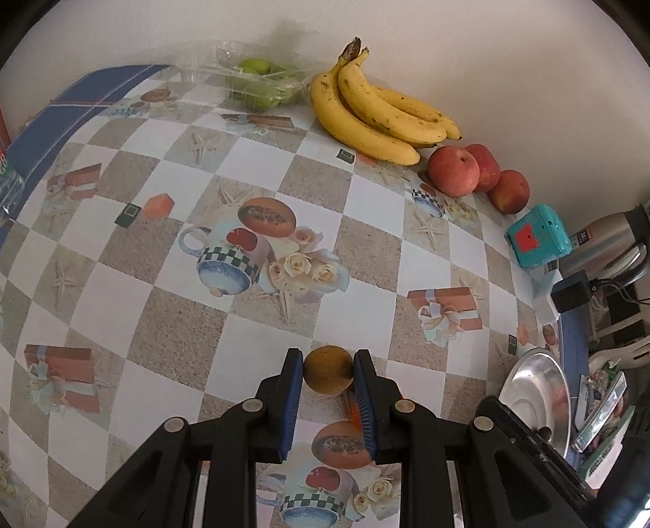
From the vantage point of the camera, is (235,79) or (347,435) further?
(235,79)

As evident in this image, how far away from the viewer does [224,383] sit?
159 millimetres

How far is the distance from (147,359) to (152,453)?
132mm

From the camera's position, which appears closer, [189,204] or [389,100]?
[189,204]

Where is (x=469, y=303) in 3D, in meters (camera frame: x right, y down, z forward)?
(0.160, 0.041, 0.255)

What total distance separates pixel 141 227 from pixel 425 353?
27.9cm

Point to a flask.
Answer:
(609, 239)

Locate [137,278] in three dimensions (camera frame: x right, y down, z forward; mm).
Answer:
(-149, 8, 169)

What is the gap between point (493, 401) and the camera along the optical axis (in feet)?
0.46

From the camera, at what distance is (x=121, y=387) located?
0.13 m

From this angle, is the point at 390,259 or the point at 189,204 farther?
the point at 390,259

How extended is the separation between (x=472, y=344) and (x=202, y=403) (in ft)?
0.84

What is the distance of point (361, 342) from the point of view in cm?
20.2

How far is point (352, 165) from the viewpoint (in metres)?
0.29

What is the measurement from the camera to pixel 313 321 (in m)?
0.20

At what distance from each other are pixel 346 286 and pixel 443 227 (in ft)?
0.52

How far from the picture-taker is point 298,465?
0.475 feet

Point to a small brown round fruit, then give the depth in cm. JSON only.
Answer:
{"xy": [328, 369], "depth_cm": 11.5}

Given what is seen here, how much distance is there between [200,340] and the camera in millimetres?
167
